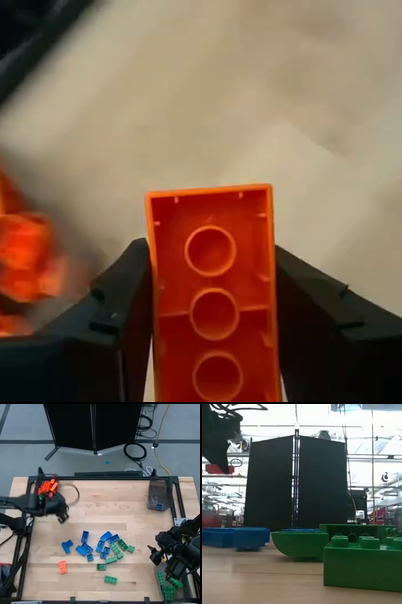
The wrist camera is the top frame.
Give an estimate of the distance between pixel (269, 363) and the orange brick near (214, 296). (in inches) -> 0.8 inches.
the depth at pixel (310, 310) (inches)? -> 2.8 inches.
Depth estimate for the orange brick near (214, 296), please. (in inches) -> 3.4 inches.
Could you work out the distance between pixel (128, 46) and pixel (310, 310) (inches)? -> 11.9 inches.
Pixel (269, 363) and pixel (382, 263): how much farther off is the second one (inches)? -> 6.4 inches.
